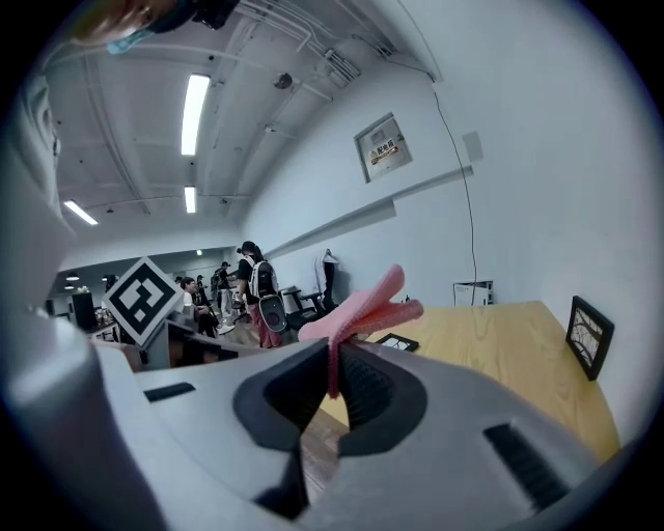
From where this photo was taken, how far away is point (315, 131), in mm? Maybe 1684 mm.
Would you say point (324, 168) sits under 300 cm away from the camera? Yep.
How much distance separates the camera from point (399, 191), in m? Roughly 1.127 m from the viewpoint.
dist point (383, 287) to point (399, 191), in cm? It's about 126.9 cm.
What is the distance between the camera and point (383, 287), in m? The depth is 0.110 m.
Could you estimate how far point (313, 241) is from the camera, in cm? Roughly 222.1 cm.
